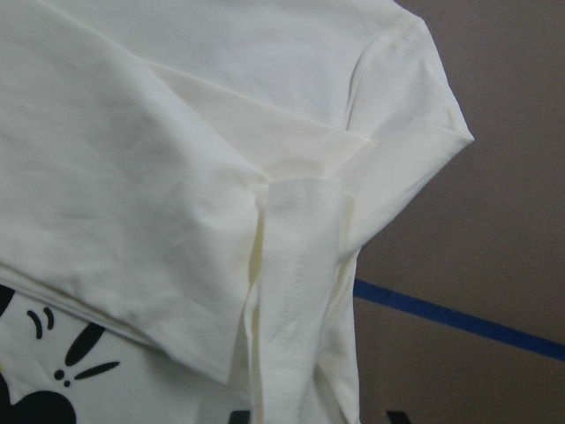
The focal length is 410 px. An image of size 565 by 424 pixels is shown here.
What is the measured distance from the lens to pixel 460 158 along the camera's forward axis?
0.892 feet

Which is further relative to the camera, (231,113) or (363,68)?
(363,68)

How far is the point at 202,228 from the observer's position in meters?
0.218

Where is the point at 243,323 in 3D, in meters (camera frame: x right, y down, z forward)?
(-0.021, 0.058, 0.210)

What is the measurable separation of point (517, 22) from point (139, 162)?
28.5cm

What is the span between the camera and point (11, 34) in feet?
0.751

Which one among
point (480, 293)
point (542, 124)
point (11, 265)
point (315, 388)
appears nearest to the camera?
point (11, 265)

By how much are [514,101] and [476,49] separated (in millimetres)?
45

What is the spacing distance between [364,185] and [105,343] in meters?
0.163

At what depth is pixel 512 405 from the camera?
0.249m

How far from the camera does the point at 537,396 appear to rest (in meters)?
0.253

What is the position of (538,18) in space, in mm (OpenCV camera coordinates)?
(189, -143, 302)

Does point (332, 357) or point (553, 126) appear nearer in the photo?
point (332, 357)

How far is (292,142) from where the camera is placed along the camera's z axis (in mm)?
251

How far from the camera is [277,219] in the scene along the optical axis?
0.215m

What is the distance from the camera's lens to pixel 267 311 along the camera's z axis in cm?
19.8

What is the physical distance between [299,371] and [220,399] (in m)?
0.057

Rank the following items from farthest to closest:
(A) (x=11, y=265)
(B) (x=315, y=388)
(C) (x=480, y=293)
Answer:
(C) (x=480, y=293), (B) (x=315, y=388), (A) (x=11, y=265)

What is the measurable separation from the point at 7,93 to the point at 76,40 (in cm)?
4.8

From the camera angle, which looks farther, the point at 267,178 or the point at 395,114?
the point at 395,114

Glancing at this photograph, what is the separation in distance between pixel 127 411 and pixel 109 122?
0.506ft

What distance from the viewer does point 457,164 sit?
27.1 cm

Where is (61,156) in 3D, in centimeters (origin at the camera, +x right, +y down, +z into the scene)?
(-12.0, -2.9, 22.1)
